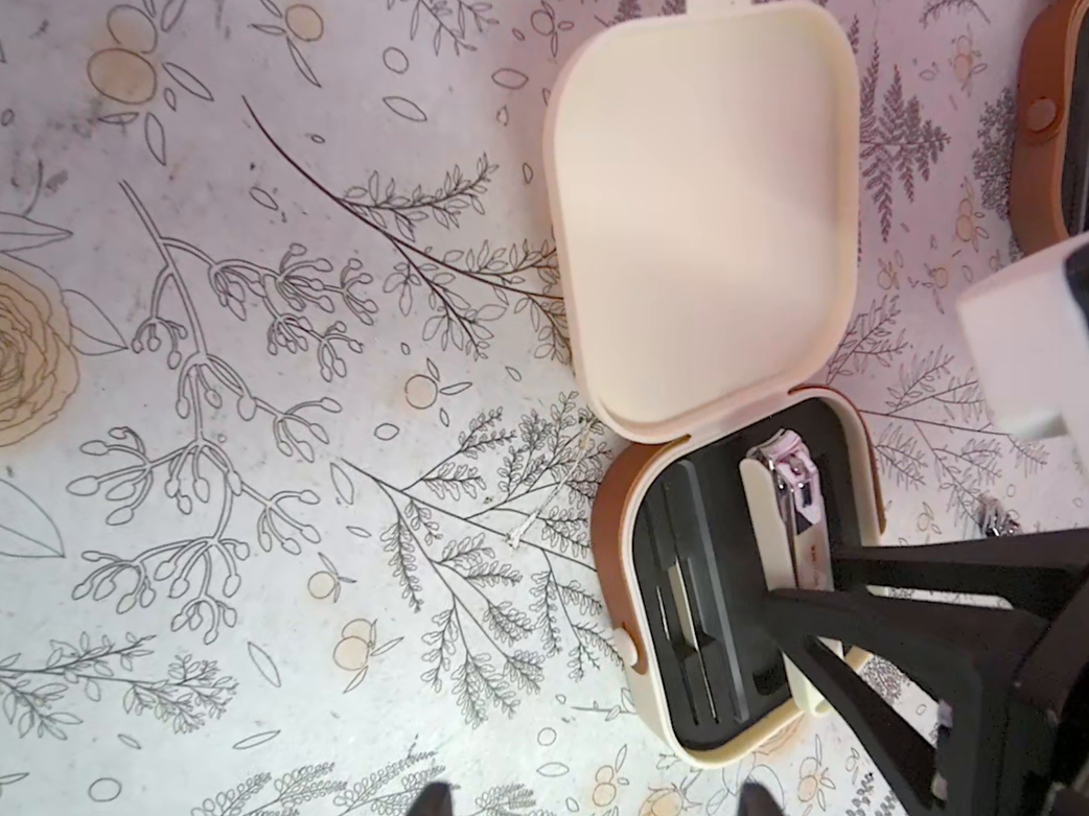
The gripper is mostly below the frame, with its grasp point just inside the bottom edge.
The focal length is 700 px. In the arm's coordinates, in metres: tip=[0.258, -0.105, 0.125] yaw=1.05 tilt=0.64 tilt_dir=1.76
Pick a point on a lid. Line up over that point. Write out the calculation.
Lid: at (700, 130)
Going straight down, the gripper lands at: (405, 579)
Gap right in the image ≈ 0.079 m
Gap up in the image ≈ 0.118 m
Image right, in the arm's axes = (cos(yaw), sin(yaw)) = (cos(1.05), sin(1.05)) = (0.498, 0.867)
Image up, in the arm's axes = (-sin(yaw), cos(yaw)) = (-0.867, 0.498)
Move = gap right × image right + gap up × image up = 0.079 × (0.498, 0.867) + 0.118 × (-0.867, 0.498) = (-0.063, 0.127) m
Goal = tip + move = (0.258, -0.105) + (-0.063, 0.127) = (0.195, 0.022) m
Distance to move = √((-0.063)² + 0.127²) = 0.142 m
Already lined up (within 0.02 m)? 0.142 ≥ 0.02, so no
